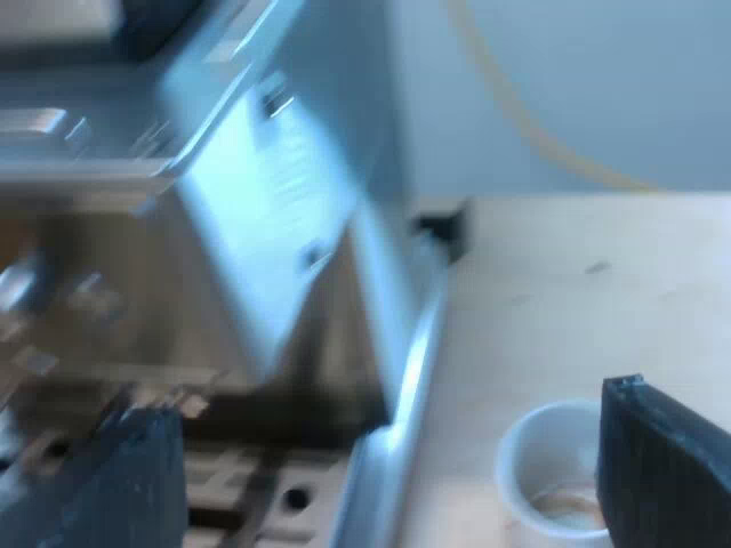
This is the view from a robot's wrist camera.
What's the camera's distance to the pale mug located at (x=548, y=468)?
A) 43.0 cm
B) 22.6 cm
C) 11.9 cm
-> A
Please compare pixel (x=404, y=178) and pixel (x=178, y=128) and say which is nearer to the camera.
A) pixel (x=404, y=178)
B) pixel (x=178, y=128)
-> B
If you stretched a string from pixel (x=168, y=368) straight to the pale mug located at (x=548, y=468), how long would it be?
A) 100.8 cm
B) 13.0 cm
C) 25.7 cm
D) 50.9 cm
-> C
